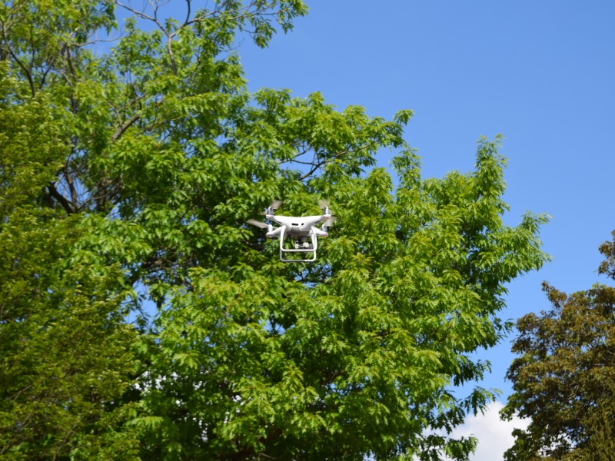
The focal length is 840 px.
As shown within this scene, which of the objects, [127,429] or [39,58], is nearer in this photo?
[127,429]

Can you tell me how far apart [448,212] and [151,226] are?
6998 mm

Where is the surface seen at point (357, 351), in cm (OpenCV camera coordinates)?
(100, 241, 1667)

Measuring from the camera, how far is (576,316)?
27.5 metres

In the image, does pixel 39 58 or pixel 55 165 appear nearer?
pixel 55 165

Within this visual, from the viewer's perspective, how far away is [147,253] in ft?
57.3

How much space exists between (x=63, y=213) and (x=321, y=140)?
635cm

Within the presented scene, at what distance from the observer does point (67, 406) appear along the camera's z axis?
14.7 m

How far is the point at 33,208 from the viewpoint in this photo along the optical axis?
16.7 metres

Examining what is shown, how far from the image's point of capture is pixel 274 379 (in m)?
17.3

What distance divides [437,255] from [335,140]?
3.88 metres

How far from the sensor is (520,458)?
27.6 m

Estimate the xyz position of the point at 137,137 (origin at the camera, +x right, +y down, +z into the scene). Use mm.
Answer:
(-3793, -2091, 18815)

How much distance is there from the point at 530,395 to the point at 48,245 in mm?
18048

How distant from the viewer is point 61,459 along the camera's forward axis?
632 inches

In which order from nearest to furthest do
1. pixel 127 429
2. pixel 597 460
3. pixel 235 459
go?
pixel 127 429 < pixel 235 459 < pixel 597 460

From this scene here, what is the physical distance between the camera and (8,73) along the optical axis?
16804 millimetres

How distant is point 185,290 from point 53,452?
4.44 meters

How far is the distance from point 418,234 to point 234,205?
4.13 metres

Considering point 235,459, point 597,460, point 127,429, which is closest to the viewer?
point 127,429

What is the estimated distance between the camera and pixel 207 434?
17553 millimetres

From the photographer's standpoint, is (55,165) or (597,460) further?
(597,460)

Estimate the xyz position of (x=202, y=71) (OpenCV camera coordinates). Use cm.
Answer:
(-264, -400, 2114)
